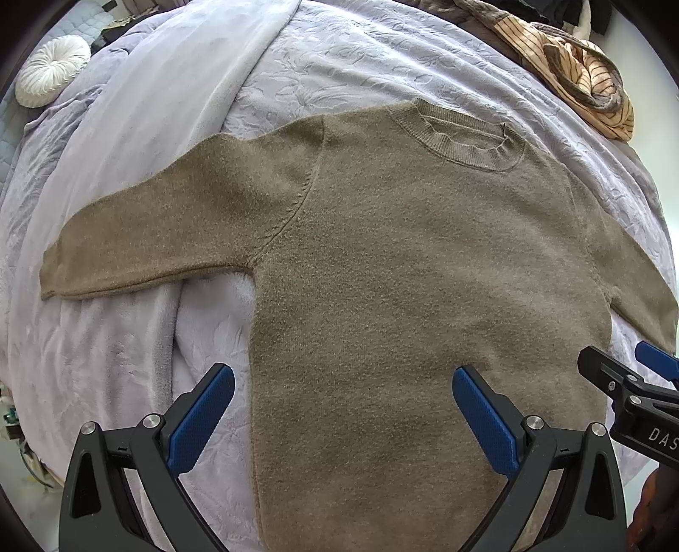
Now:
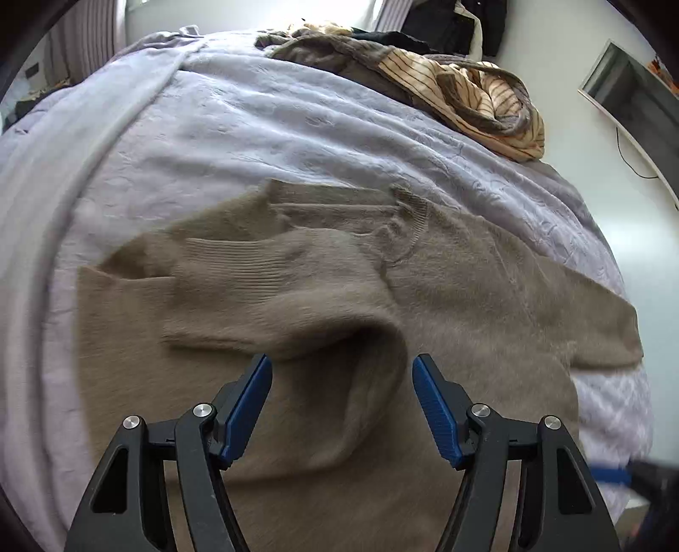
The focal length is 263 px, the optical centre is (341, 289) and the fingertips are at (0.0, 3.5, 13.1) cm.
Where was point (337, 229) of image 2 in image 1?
[463, 143]
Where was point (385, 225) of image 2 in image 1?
[495, 147]
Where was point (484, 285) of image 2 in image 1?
[557, 210]
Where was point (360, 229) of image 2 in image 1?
[479, 145]
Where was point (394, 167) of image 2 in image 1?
[504, 111]
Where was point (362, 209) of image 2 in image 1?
[480, 133]
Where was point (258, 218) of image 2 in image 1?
[412, 120]
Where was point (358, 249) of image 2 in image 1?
[477, 157]
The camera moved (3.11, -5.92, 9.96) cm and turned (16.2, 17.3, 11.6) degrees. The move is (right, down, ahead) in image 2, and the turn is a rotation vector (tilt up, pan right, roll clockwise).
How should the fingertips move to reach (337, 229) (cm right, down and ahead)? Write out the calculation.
Match in image 1: (463, 143)
Lens distortion: too large to triangulate
Depth ≈ 21.7 cm
Right of the camera = (x - centre x) × depth / focal length = (337 - 341) × 21.7 / 263 = -0.3 cm
Down from the camera = (y - centre y) × depth / focal length = (229 - 289) × 21.7 / 263 = -5.0 cm
From the fingertips = (right, down, depth) - fingertips = (-0.3, -5.0, 21.7) - (0.0, 3.5, 13.1) = (-0.3, -8.5, 8.6) cm
Would closing now pinch that exact spot? no
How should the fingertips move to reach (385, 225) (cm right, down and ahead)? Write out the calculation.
Match in image 1: (495, 147)
Lens distortion: too large to triangulate
Depth ≈ 23.1 cm
Right of the camera ≈ 4.0 cm
Down from the camera ≈ -5.8 cm
From the fingertips = (right, down, depth) - fingertips = (4.0, -5.8, 23.1) - (0.0, 3.5, 13.1) = (4.0, -9.3, 10.0) cm
Would closing now pinch that exact spot? no
